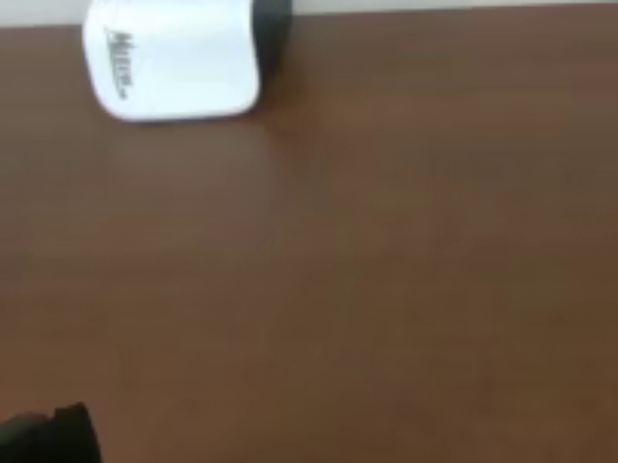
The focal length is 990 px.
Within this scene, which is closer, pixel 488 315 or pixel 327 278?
pixel 488 315

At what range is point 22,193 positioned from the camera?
530 mm

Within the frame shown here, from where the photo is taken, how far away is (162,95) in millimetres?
556

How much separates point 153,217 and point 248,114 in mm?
98

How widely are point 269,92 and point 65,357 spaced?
0.212 meters

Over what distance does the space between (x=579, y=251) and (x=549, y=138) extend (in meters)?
0.094

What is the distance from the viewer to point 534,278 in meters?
0.388

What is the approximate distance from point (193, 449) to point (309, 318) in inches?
2.68

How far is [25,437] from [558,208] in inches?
13.81

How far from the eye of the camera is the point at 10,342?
1.417 feet

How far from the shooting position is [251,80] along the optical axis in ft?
1.772

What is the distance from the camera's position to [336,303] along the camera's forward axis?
0.404 m

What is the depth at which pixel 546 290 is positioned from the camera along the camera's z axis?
381mm

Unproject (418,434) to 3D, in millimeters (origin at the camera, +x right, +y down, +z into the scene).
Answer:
(37, 67, 337)

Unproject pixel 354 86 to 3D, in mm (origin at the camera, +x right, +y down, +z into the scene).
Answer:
(26, -81, 561)

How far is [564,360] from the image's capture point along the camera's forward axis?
347 mm

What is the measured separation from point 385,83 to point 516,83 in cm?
7.5

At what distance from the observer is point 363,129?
1.702 ft

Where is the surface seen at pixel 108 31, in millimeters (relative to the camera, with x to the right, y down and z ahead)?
(-101, -104, 544)
